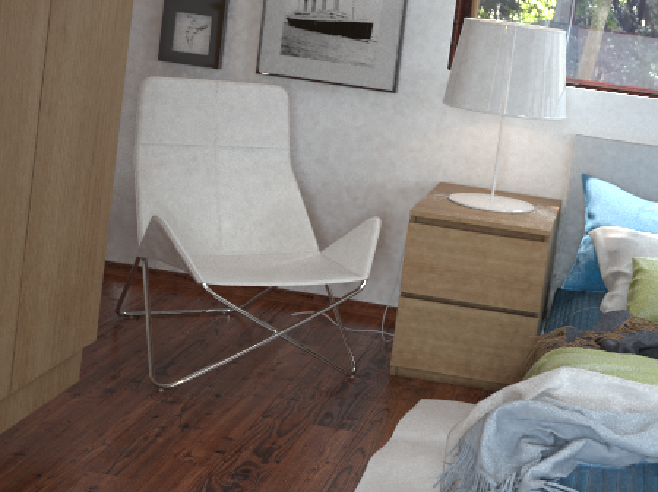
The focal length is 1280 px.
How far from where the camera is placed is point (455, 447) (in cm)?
271

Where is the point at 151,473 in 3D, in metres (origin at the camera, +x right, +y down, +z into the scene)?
(-0.40, 0.51, 3.11)

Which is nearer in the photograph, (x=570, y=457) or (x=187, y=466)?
(x=570, y=457)

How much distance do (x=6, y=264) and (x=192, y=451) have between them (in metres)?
0.77

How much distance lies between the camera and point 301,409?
3.61m

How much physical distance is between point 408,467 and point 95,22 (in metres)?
1.31

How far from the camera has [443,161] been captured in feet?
14.6

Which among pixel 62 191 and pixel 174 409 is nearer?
pixel 62 191

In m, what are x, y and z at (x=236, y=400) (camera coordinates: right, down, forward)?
(-0.25, 0.41, 3.63)

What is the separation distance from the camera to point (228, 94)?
414 cm

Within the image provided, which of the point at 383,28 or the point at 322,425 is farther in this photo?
the point at 383,28

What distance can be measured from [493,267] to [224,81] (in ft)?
3.51

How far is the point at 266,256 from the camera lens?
4.09m

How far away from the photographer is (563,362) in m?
2.95

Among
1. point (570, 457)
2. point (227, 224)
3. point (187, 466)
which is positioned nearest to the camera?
point (570, 457)

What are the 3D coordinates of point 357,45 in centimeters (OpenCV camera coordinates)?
(10, -69, 441)

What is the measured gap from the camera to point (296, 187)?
419 centimetres

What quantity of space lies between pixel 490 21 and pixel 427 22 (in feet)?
1.20

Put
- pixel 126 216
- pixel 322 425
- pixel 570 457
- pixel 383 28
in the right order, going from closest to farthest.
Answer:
1. pixel 570 457
2. pixel 322 425
3. pixel 383 28
4. pixel 126 216

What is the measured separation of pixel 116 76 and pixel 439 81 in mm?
1585

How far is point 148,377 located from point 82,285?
2.23ft

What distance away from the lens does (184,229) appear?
158 inches

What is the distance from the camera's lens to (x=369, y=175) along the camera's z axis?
451 cm
